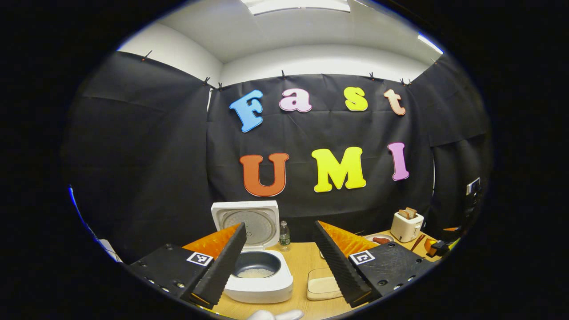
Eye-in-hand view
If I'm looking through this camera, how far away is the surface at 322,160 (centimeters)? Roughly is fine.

Its depth is about 82 centimeters.

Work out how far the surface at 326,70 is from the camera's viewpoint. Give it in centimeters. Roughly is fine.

I'd say 106 centimeters.

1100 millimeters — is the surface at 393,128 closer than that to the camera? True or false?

true

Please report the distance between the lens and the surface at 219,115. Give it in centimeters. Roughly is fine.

That's 92 centimeters.

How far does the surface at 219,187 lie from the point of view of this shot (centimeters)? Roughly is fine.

I'd say 84 centimeters.

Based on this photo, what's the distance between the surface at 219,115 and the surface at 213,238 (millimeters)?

Close to 1025 millimeters.

